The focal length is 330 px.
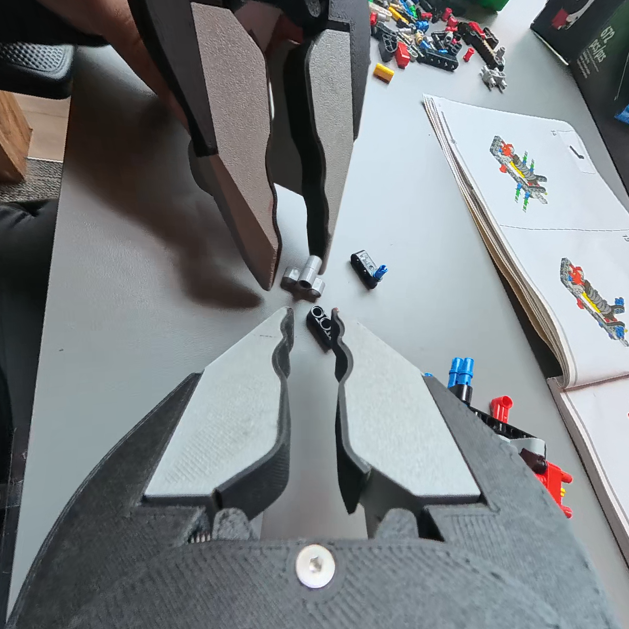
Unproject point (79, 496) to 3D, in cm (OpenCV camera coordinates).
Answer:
(-4.5, 3.6, 6.0)

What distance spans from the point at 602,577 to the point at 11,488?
0.324 m

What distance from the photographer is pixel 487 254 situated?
24.5 cm

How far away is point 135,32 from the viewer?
0.136m

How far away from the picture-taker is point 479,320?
216 mm

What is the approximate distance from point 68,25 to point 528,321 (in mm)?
326

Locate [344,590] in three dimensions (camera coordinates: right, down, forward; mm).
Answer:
(4, 40, 44)

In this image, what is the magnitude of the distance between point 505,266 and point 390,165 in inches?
4.38

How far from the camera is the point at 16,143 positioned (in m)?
0.847

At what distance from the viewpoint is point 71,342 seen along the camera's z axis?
13.7 centimetres

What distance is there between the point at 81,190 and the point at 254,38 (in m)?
0.107

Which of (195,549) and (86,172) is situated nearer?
(195,549)

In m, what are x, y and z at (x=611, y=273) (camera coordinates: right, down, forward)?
(0.245, -0.032, 0.273)

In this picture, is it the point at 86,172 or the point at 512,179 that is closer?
the point at 86,172

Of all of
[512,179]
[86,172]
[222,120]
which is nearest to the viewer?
[222,120]

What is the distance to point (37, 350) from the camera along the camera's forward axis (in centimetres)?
23.4

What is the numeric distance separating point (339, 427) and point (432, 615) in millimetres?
40

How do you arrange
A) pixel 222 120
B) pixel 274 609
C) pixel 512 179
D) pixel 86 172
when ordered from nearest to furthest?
pixel 274 609 → pixel 222 120 → pixel 86 172 → pixel 512 179

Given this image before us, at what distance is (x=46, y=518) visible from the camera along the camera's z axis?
0.360ft

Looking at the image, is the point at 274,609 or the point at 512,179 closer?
the point at 274,609

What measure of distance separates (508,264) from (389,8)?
0.283m

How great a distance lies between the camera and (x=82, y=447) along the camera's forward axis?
12.2cm

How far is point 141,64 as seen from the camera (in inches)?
5.68
